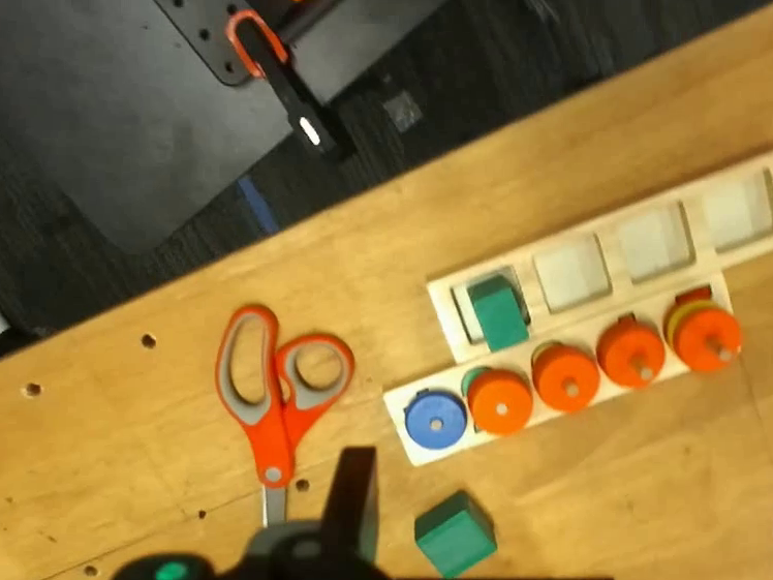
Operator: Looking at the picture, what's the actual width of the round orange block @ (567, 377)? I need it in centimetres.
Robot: 4.0 cm
